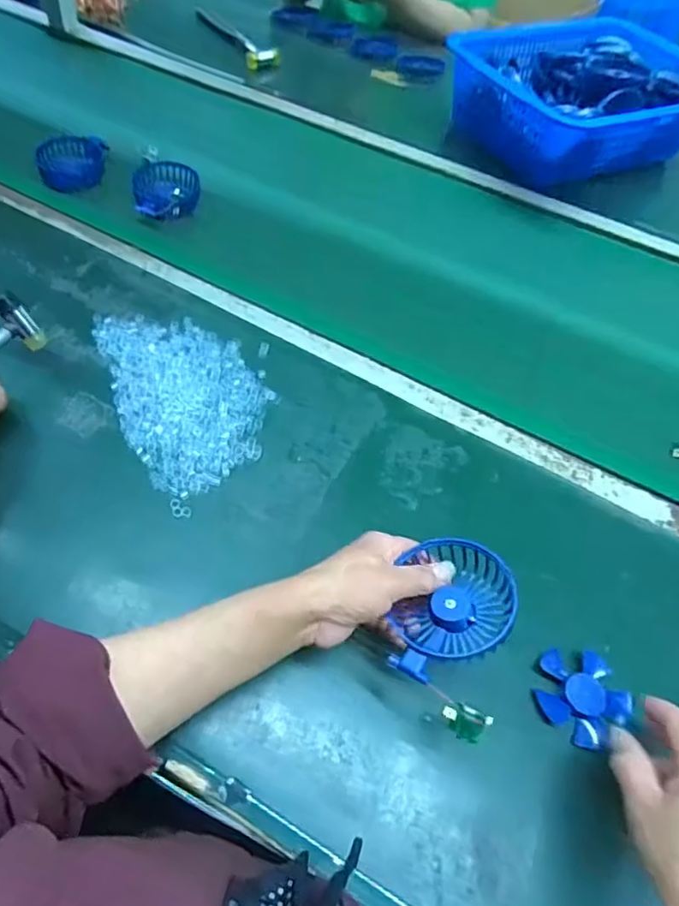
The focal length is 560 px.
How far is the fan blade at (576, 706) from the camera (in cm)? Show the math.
Edge pixels: (532, 700), (633, 700)
Real size ≈ 7.9 cm
Apparent size = 633 − 532 = 101 px
Depth = focal length × real size / apparent size = 560 × 7.9 / 101 = 43.8 cm
